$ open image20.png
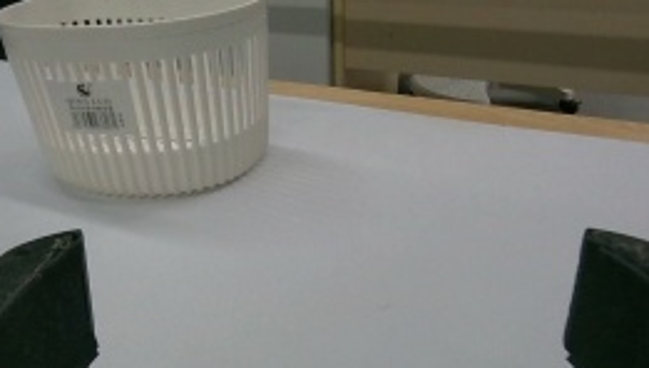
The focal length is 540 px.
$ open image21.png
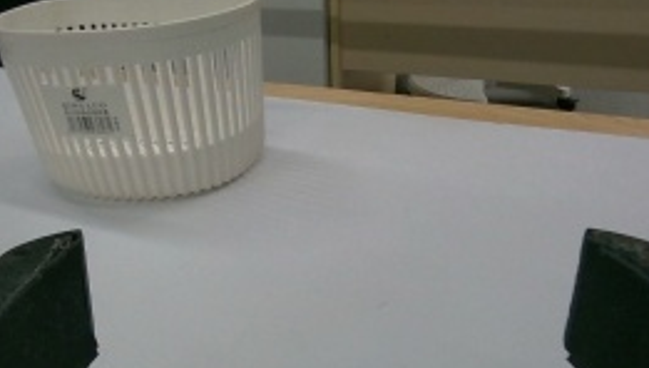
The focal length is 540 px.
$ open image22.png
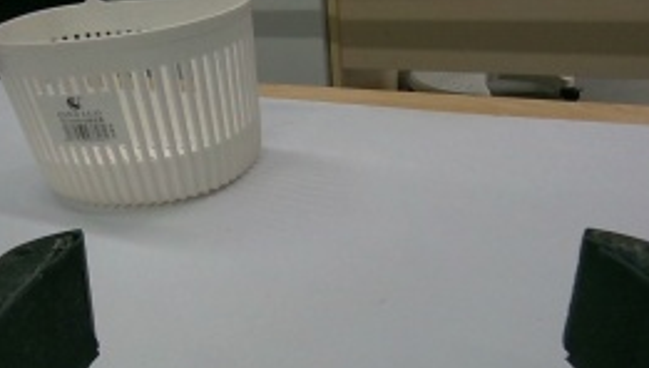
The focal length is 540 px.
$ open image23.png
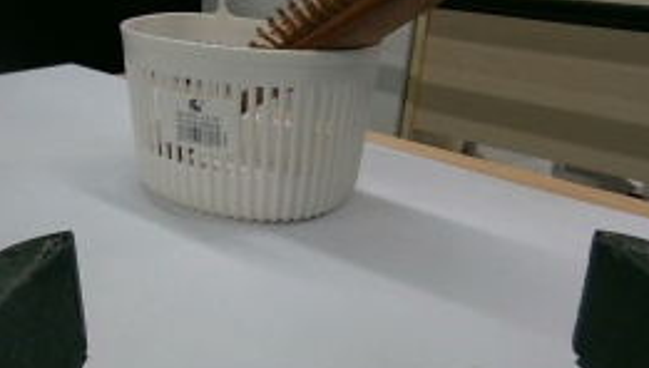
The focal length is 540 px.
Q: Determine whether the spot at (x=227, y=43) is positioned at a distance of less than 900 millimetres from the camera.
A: yes
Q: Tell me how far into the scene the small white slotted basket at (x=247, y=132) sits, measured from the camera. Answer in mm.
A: 291
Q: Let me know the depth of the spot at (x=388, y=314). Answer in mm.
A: 247
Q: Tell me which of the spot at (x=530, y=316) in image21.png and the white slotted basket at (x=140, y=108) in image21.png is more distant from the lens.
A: white slotted basket at (x=140, y=108) in image21.png
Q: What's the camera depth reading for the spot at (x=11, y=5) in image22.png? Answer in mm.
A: 1415
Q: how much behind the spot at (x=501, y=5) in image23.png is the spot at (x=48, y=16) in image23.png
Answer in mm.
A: 344
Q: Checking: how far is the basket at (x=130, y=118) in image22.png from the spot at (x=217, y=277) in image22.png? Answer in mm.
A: 101
